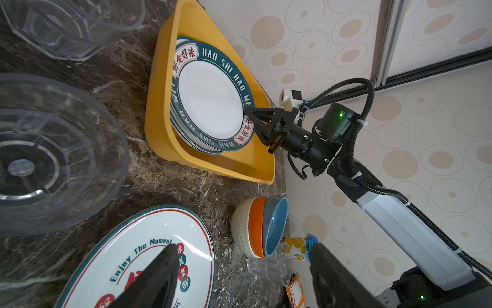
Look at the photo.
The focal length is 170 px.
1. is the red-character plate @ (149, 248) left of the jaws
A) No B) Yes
B
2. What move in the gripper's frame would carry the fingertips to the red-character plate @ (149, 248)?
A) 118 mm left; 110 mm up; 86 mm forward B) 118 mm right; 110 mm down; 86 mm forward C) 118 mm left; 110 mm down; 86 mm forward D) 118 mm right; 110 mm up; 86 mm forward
C
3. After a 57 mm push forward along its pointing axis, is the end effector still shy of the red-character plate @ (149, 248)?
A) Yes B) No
A
